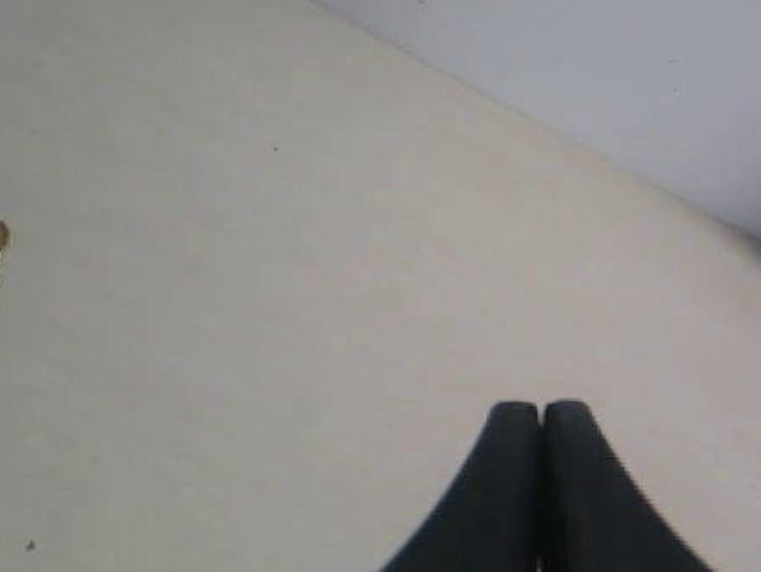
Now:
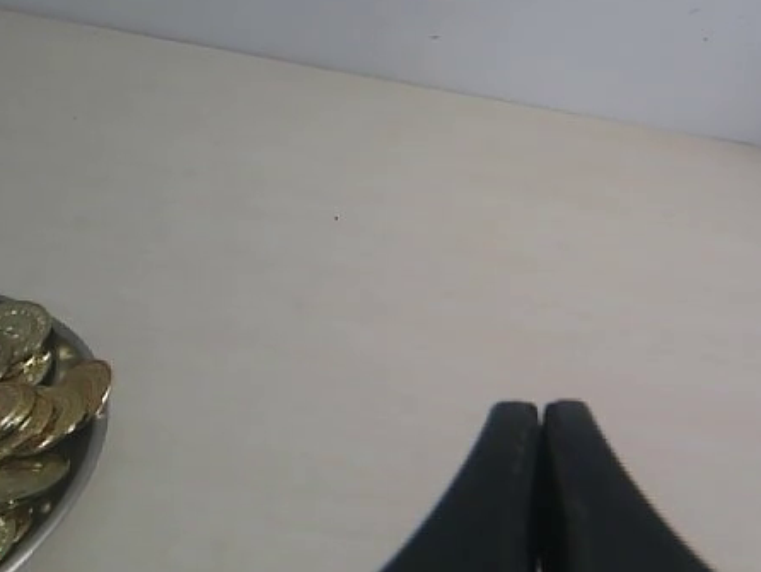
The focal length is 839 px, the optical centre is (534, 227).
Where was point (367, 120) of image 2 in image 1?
[330, 62]
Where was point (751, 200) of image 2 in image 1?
[674, 254]
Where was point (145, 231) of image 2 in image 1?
[75, 102]
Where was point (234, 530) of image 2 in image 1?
[98, 434]
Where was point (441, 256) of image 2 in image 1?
[372, 219]
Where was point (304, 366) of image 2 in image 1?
[210, 288]
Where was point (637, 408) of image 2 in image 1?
hidden
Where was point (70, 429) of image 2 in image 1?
out of view
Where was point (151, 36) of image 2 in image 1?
out of view
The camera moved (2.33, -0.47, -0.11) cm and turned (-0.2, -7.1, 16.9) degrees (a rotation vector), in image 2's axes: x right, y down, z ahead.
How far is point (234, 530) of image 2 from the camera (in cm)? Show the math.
Same point in image 1: (98, 434)
Lens distortion: small
With the camera's turn undone = (98, 434) rotated by (0.2, 7.1, -16.9) degrees = (294, 518)
Parallax in x = 294 − 234 = 60 px
Pixels from centre = 294 − 534 = -240 px
Depth = (focal length × move right − pixels from centre × move ahead) / parallax = (839 × 2.33 − (-240) × (-0.11)) / 60 = (1954.87 − 26.4) / 60 = 1928.47 / 60 = 32.1 cm
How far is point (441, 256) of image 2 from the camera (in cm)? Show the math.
Same point in image 1: (372, 219)
Lens distortion: small
With the camera's turn undone = (372, 219) rotated by (0.2, 7.1, -16.9) degrees = (481, 248)
Parallax in x = 481 − 441 = 40 px
Pixels from centre = 481 − 534 = -53 px
Depth = (focal length × move right − pixels from centre × move ahead) / parallax = (839 × 2.33 − (-53) × (-0.11)) / 40 = (1954.87 − 5.83) / 40 = 1949.04 / 40 = 48.7 cm
